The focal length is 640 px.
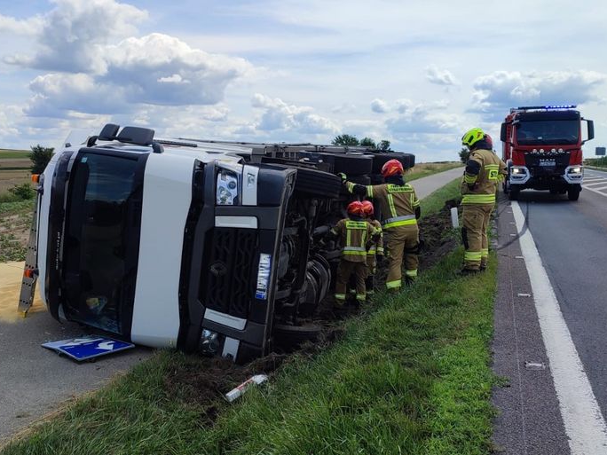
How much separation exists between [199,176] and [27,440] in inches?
92.0

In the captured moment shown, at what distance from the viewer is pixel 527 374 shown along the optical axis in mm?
3920

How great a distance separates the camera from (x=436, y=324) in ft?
16.5

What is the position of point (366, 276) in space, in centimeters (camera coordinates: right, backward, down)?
(73, -744, 56)

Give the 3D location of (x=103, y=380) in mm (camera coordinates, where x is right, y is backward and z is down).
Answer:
(-1511, -4829, 1152)

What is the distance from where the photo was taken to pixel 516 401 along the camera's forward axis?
351 cm

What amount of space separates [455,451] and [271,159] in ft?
14.3

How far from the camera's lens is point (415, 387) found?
3.64 meters

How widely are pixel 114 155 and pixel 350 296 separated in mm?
3436

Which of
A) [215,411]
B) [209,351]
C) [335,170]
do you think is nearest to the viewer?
[215,411]

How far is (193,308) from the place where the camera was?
203 inches

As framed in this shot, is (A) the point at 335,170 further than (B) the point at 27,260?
Yes

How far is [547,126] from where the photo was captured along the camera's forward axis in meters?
16.9

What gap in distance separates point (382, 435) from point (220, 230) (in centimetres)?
244

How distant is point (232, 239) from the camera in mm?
5047

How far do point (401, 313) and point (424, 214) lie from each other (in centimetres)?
1014

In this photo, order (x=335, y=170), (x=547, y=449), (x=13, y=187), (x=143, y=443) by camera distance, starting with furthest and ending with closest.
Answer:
(x=13, y=187), (x=335, y=170), (x=143, y=443), (x=547, y=449)

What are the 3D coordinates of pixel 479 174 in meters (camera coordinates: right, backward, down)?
(2.03, -7.43, -0.61)

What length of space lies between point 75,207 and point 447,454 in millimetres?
3783

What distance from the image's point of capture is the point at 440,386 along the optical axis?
11.9 feet

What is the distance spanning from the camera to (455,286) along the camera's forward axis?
6403 mm

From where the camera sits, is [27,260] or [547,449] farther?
[27,260]

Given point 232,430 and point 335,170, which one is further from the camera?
point 335,170
